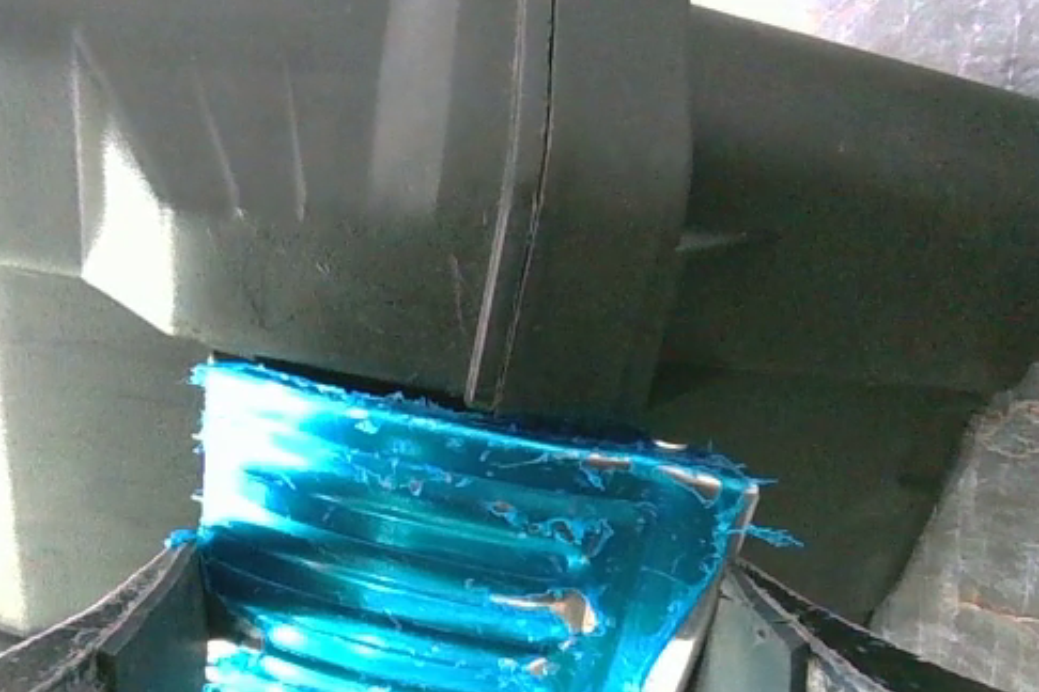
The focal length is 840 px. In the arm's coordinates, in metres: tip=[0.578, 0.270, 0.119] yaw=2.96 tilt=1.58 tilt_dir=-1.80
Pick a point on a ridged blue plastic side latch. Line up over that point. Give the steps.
Ridged blue plastic side latch: at (450, 582)
Spot straight below the gripper: (956, 624)
Offset right in the picture ≈ 0.016 m (as if seen from straight overhead; perspective puts the point's pixel left of the landing spot)
Offset up in the picture ≈ -0.017 m (as if seen from straight overhead; perspective puts the point's pixel above the landing spot)
Picture right, in the arm's axes = (cos(yaw), sin(yaw)) = (cos(2.96), sin(2.96)) = (-0.984, 0.181)
Picture up, in the arm's axes = (-sin(yaw), cos(yaw)) = (-0.181, -0.984)
Move = offset right · picture right + offset up · picture up = 0.016 · (-0.984, 0.181) + (-0.017) · (-0.181, -0.984) = (-0.013, 0.020) m
New position = tip + move = (0.578, 0.270) + (-0.013, 0.020) = (0.565, 0.290) m
Length of the move = √((-0.013)² + 0.020²) = 0.024 m
Already lined up (within 0.02 m)? 0.024 ≥ 0.02, so no
